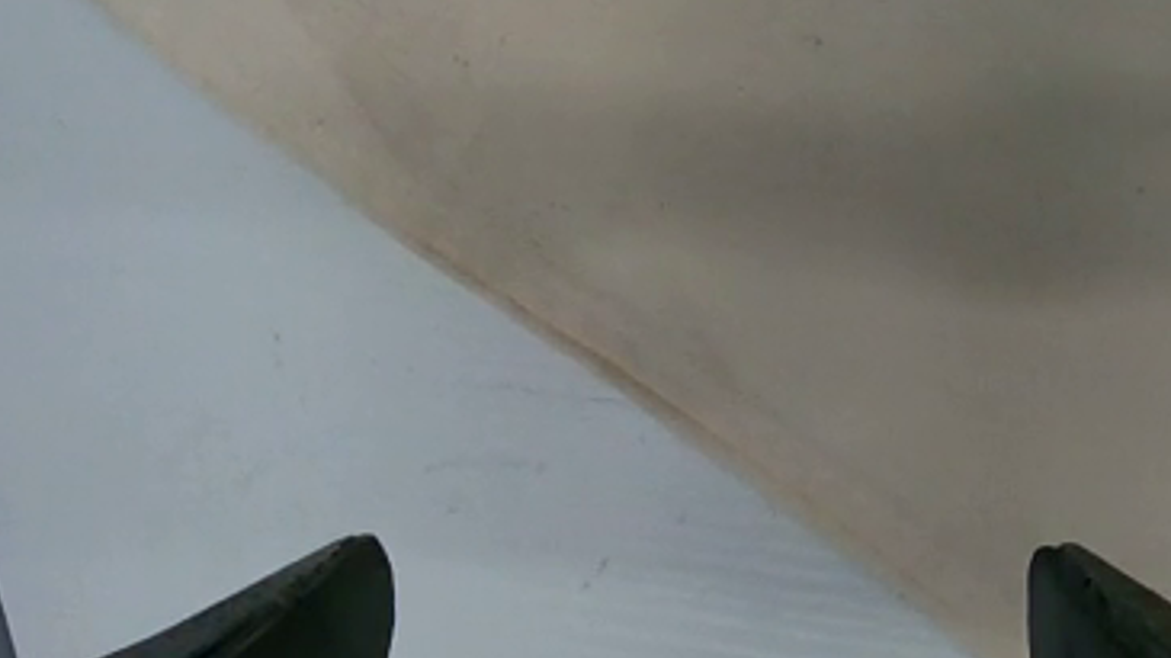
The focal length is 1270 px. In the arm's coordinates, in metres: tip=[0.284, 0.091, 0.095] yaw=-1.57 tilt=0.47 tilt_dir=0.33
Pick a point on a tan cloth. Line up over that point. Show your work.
Tan cloth: pixel (1169, 104)
Where the gripper would land: (807, 323)
Offset right in the image ≈ 0.055 m
Offset up in the image ≈ 0.041 m
Image right, in the arm's axes = (cos(yaw), sin(yaw)) = (cos(-1.57), sin(-1.57)) = (0.001, -1.000)
Image up, in the arm's axes = (-sin(yaw), cos(yaw)) = (1.000, 0.001)
Move = offset right × image right + offset up × image up = 0.055 × (0.001, -1.000) + 0.041 × (1.000, 0.001) = (0.041, -0.055) m
Goal = tip + move = (0.284, 0.091) + (0.041, -0.055) = (0.325, 0.036) m
Length of the move = √(0.041² + (-0.055)²) = 0.069 m
Lined up before moving (within 0.02 m)? 0.069 ≥ 0.02, so no
